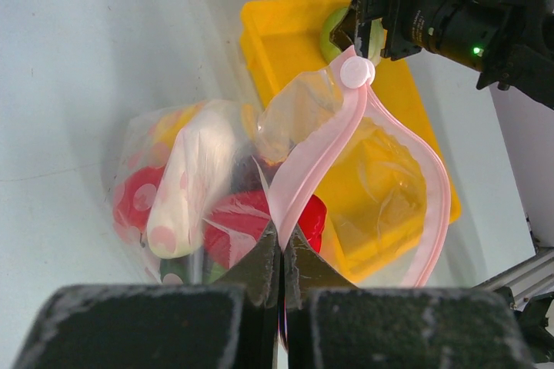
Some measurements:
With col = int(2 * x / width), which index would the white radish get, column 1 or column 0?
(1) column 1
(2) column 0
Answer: (2)
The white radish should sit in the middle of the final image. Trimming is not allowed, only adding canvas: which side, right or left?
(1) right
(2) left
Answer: (2)
